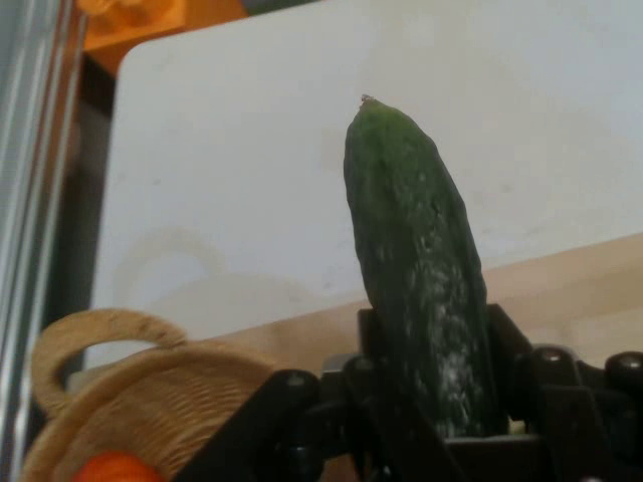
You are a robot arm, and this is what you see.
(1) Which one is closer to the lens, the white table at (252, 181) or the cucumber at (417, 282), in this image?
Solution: the cucumber
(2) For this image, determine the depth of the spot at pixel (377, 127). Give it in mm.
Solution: 176 millimeters
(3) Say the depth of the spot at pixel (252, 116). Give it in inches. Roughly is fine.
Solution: 21 inches
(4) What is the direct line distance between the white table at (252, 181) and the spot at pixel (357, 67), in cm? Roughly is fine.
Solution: 13 centimeters
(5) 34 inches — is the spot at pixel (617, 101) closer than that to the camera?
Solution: yes
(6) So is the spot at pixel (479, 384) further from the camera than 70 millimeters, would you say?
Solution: yes
